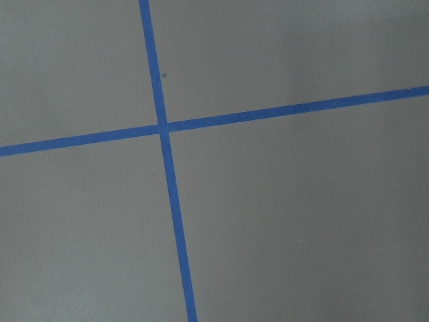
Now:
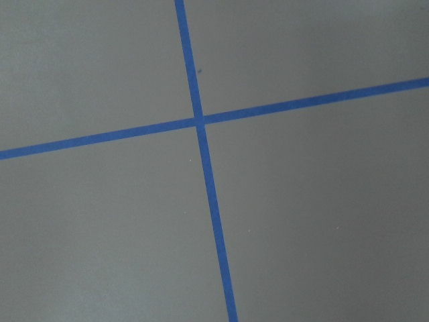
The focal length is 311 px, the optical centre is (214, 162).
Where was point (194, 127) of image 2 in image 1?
[158, 135]
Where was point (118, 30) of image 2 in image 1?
[77, 28]
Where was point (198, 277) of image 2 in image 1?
[159, 290]
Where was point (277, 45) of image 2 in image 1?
[245, 51]
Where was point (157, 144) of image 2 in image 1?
[118, 151]
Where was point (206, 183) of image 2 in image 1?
[170, 193]
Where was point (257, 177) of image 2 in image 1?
[223, 188]
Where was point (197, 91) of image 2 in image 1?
[161, 97]
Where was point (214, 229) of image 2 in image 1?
[177, 241]
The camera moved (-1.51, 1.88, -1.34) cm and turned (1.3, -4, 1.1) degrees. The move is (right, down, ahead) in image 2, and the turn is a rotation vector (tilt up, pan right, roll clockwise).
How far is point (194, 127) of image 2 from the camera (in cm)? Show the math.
Same point in image 1: (158, 135)
Lens distortion: small
Corrected for the turn = (158, 135) rotated by (-1.3, 4, -1.1) degrees = (180, 143)
Disparity in y = 143 - 127 = 16 px
Pixels from centre = 143 - 162 = -19 px
Depth = (focal length * move down - pixels from centre * move ahead) / disparity = (311 * 1.88 - (-19) * (-1.34)) / 16 = (584.68 - 25.46) / 16 = 559.22 / 16 = 35.0 cm
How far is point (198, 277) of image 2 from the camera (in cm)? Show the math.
Same point in image 1: (159, 290)
Lens distortion: small
Corrected for the turn = (159, 290) rotated by (-1.3, 4, -1.1) degrees = (183, 298)
Disparity in y = 298 - 277 = 21 px
Pixels from centre = 298 - 162 = 136 px
Depth = (focal length * move down - pixels from centre * move ahead) / disparity = (311 * 1.88 - 136 * (-1.34)) / 21 = (584.68 - (-182.24)) / 21 = 766.92 / 21 = 36.5 cm
